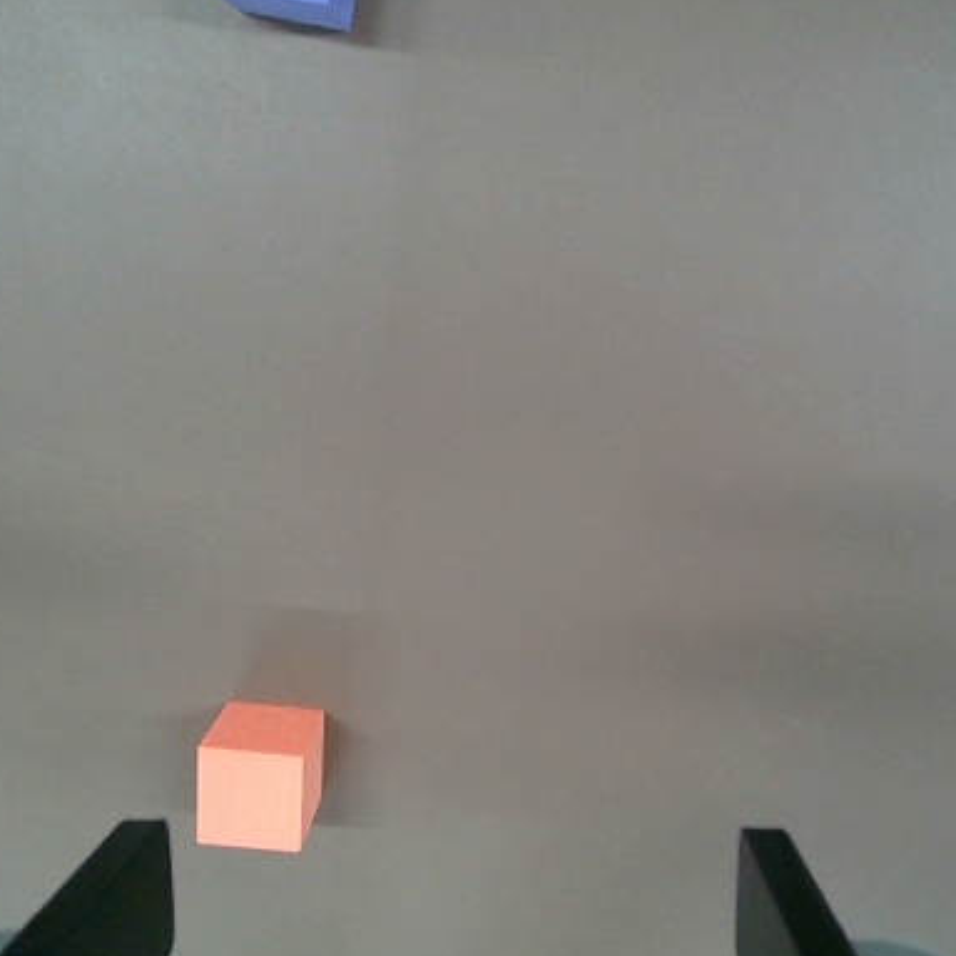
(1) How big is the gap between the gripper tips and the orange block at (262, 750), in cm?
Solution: It measures 42 cm.
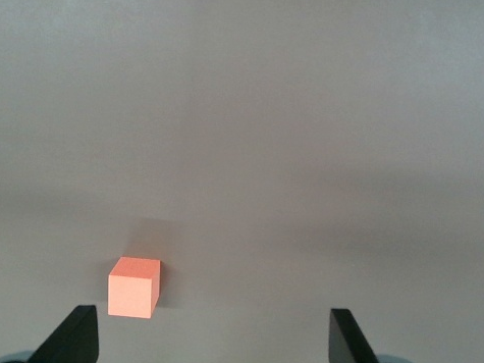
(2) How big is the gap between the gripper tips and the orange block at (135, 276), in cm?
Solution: It measures 42 cm.
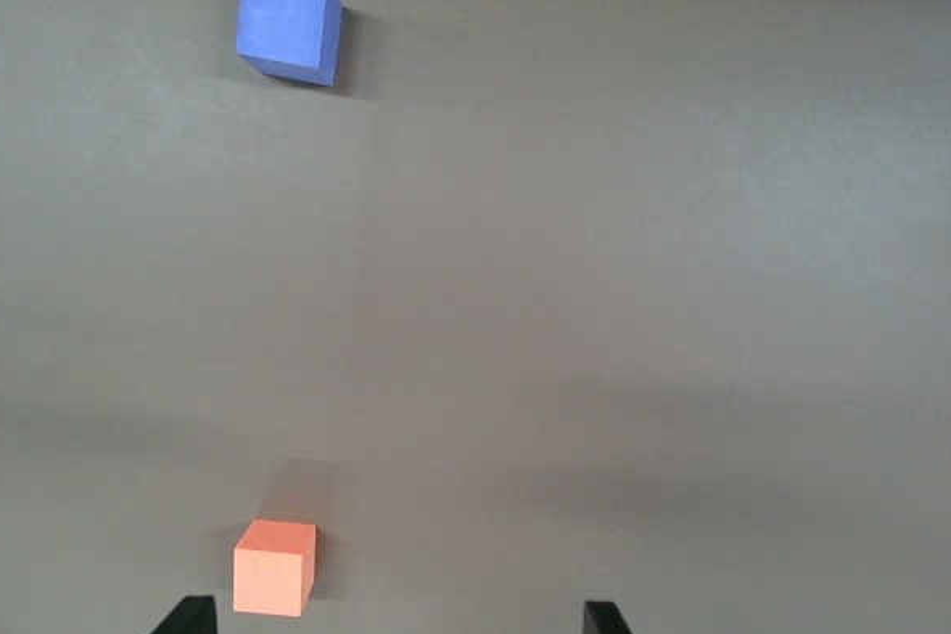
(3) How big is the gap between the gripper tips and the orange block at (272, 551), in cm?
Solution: It measures 42 cm.
